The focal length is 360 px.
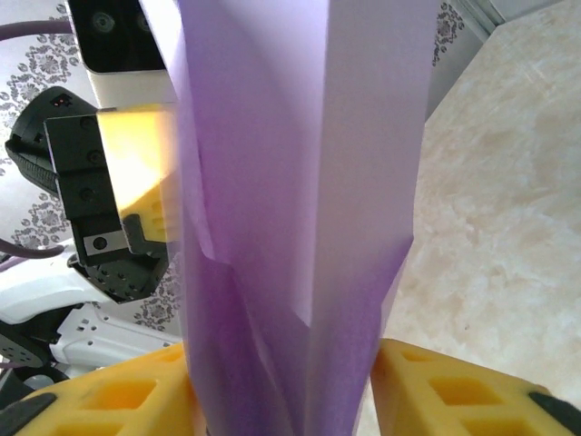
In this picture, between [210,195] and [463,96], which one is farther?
[463,96]

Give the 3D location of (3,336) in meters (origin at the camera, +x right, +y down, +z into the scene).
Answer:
(-0.311, 0.124, 0.382)

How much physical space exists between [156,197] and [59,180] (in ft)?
0.246

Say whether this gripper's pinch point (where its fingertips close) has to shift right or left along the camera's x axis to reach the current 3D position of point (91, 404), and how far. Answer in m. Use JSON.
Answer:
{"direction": "left", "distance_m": 0.036}

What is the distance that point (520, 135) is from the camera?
1.525 ft

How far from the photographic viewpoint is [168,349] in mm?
83

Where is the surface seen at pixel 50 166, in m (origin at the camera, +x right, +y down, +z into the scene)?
(-0.149, -0.034, 0.219)

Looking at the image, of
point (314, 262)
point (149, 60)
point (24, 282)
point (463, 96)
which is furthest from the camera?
point (463, 96)

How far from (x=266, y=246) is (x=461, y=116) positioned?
0.648 meters

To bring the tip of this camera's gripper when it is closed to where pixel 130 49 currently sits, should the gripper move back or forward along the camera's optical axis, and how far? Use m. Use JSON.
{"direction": "forward", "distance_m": 0.064}

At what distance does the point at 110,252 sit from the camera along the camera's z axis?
0.571 ft

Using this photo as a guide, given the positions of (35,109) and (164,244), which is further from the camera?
(35,109)

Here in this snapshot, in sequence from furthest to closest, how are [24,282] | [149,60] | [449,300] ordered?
[449,300] > [24,282] > [149,60]

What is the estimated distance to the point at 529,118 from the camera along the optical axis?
0.470 metres

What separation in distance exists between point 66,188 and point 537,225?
41.4 cm

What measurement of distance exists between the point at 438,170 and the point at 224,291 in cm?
57.2

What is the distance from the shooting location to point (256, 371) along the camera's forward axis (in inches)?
3.02

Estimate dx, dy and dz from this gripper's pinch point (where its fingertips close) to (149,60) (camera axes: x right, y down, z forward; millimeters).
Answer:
(-65, -109, 68)

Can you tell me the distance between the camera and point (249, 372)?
77 mm

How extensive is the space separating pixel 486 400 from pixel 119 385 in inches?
2.82

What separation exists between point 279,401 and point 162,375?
25mm

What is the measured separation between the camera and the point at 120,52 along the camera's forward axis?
6.15 inches

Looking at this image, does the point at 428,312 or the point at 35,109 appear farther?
the point at 428,312

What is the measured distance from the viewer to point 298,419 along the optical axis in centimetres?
7.6

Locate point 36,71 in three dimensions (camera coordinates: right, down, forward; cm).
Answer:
(-43.7, -25.9, 60.8)

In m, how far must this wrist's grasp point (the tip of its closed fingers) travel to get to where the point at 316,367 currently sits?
0.022

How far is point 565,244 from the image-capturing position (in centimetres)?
33.2
